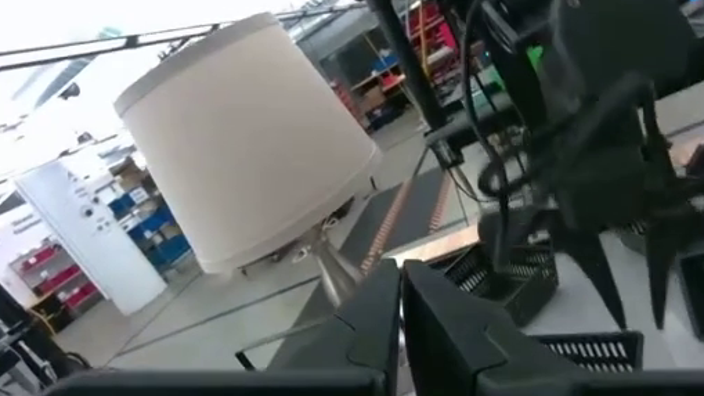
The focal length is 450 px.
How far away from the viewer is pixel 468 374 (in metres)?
0.060

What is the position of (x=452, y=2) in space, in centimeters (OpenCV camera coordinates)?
(12.3, -23.8, 54.2)

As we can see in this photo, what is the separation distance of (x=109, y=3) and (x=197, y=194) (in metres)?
3.987

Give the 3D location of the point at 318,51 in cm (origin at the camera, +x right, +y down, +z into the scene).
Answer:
(-37.4, -165.3, 508.1)

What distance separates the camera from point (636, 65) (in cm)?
23.4

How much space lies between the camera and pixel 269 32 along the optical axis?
1.490ft

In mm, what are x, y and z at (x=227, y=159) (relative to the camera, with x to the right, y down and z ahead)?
(-118, -36, 428)

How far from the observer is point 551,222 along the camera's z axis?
0.318 m

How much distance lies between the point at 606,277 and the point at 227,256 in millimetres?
333

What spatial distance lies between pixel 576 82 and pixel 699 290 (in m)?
0.301

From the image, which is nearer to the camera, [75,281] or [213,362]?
[213,362]

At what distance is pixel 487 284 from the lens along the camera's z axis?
2.182 feet

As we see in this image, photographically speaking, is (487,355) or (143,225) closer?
(487,355)

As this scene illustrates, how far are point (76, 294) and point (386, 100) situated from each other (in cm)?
415.4

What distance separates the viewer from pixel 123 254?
4983 millimetres

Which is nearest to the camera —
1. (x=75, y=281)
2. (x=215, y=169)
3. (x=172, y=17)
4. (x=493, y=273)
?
(x=215, y=169)

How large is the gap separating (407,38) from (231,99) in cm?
70.5

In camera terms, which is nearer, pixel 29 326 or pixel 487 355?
pixel 487 355

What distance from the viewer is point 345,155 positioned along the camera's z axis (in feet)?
1.534

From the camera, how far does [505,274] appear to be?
2.158ft

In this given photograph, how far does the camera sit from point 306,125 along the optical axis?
1.481 ft

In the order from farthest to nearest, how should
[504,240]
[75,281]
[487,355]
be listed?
[75,281]
[504,240]
[487,355]

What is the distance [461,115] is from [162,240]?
200.51 inches
